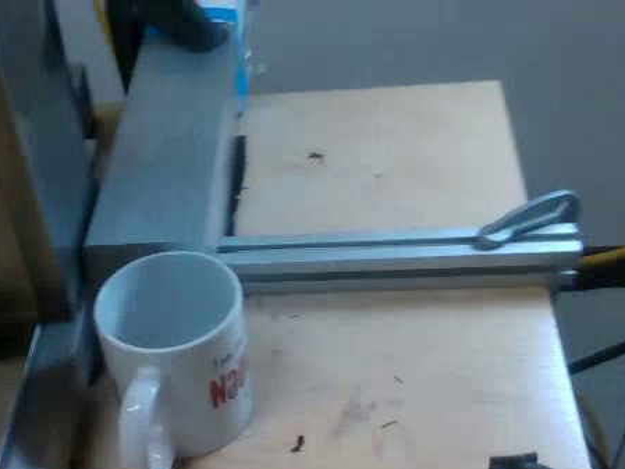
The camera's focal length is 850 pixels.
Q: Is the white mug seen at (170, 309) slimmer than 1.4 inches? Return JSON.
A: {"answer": false}
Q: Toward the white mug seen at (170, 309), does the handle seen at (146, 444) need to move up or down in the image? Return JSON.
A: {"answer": "up"}
